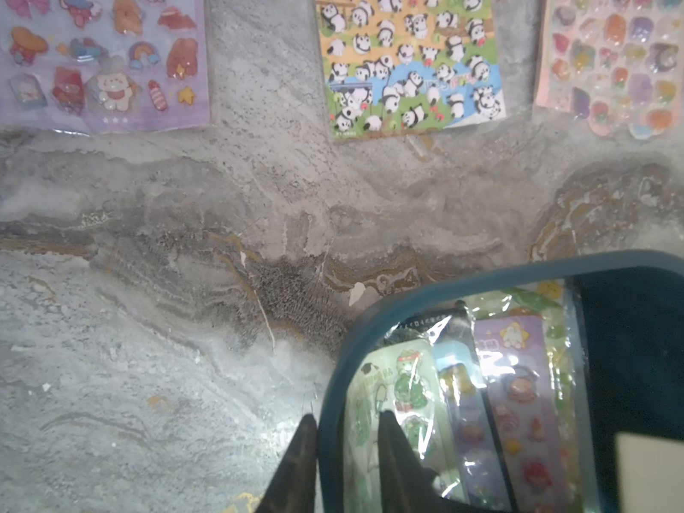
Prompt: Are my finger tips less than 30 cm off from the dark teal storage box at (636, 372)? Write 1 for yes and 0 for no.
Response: 1

